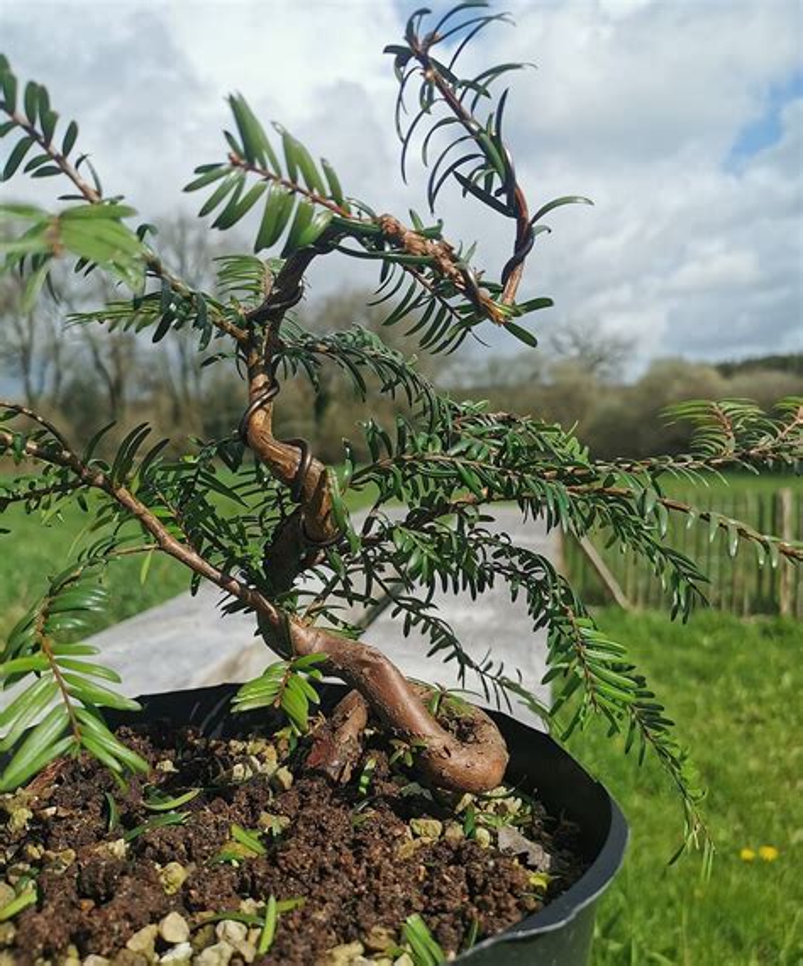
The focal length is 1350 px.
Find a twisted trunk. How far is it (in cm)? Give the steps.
Location: (346, 655)
Edges: (254, 314), (443, 787)
Size in the image = √((443 − 254)² + (787 − 314)²) = 509 px
Physical size ≈ 17.5 cm
Distance = focal length × physical size ÷ size in the image = 1350 × 17.5 ÷ 509 = 46.4 cm
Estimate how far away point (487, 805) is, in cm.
48.3
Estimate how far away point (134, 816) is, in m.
0.460
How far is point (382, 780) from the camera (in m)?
0.480
